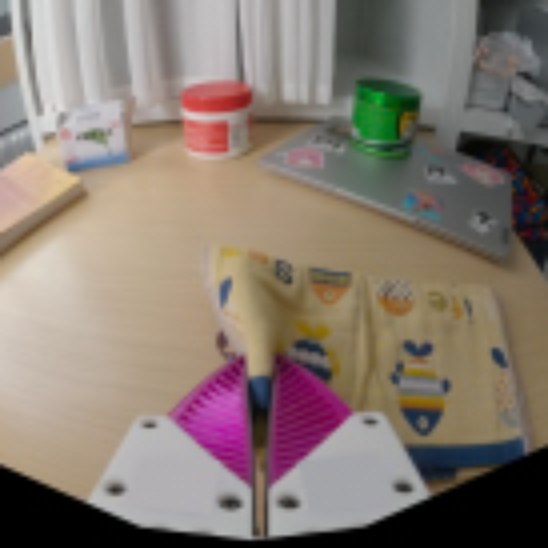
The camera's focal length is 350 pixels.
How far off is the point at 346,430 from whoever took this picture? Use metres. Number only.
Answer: 0.100
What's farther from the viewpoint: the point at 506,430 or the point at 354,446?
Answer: point at 506,430
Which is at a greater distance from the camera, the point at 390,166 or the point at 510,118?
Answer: point at 510,118
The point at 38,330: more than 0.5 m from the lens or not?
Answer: no
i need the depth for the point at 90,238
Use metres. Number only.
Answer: 0.326
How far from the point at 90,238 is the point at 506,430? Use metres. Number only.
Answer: 0.396
